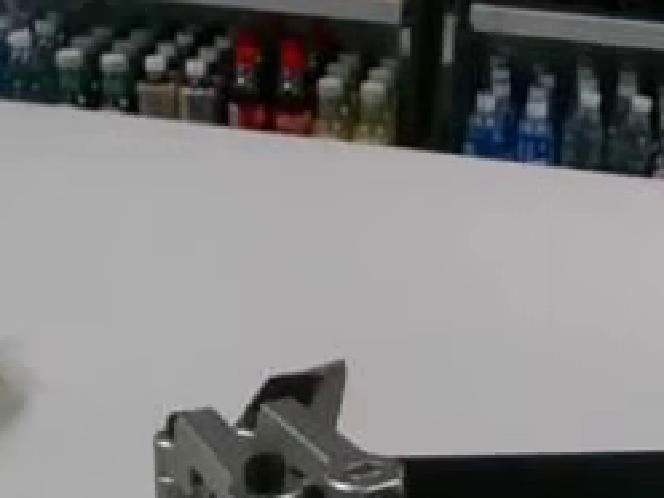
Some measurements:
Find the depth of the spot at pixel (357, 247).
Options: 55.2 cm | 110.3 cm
55.2 cm

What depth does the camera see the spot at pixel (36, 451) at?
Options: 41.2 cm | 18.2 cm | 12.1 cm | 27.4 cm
41.2 cm

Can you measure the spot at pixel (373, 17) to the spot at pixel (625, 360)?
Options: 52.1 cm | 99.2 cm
99.2 cm

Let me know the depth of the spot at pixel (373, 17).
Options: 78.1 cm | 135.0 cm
135.0 cm

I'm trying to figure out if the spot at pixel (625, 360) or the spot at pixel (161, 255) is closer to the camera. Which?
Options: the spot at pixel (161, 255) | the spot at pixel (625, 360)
the spot at pixel (625, 360)

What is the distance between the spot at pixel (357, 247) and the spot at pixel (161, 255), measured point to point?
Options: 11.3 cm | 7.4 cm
11.3 cm

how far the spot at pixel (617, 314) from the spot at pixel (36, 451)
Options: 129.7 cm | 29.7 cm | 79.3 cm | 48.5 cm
29.7 cm

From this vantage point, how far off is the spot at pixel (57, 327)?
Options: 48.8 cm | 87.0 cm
48.8 cm

